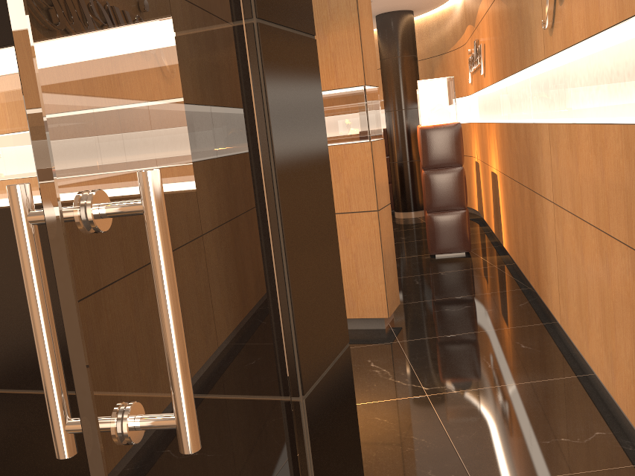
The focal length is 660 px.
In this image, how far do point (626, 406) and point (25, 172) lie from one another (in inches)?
107

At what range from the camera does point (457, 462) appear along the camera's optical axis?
3.02 metres

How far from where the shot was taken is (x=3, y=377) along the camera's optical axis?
1.87 meters

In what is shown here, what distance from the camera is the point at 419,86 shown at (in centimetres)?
726

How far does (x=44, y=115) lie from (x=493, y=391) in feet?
11.5

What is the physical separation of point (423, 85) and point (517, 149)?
6.35 ft

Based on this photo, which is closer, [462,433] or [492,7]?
[462,433]

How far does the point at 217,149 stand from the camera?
45.8 inches

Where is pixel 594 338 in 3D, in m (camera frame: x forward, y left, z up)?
(3.52, -1.48, -0.54)

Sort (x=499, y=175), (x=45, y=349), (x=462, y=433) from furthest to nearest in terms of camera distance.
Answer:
(x=499, y=175) → (x=462, y=433) → (x=45, y=349)

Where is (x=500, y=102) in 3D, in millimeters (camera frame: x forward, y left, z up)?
(6443, -1796, 1332)

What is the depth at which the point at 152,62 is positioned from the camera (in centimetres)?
91

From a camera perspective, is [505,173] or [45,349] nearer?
[45,349]

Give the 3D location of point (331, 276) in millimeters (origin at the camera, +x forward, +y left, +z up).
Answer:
(1822, -39, -106)

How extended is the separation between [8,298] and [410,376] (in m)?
2.78

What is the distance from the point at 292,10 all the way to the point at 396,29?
30.4ft

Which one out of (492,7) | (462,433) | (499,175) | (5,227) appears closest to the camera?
(5,227)

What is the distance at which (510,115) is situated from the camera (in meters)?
5.88

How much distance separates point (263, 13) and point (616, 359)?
2.51 metres

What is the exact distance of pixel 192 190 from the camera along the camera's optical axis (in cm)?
102

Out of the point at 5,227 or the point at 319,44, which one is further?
the point at 319,44

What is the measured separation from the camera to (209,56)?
1.17 meters

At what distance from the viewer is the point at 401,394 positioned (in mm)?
3847
